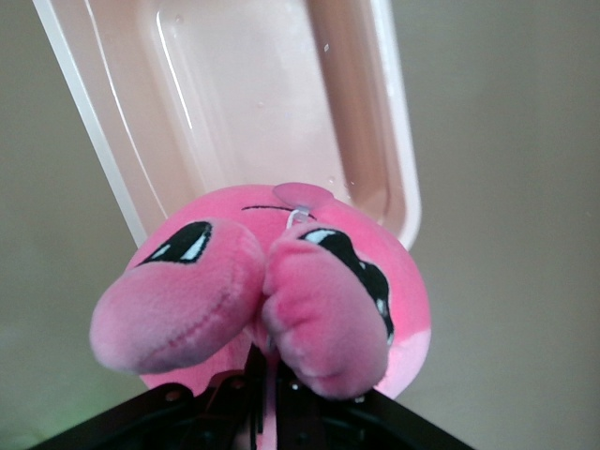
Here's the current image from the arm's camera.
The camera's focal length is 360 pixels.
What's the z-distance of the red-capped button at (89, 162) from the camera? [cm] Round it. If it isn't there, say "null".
null
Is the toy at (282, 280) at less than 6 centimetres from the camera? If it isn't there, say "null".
no
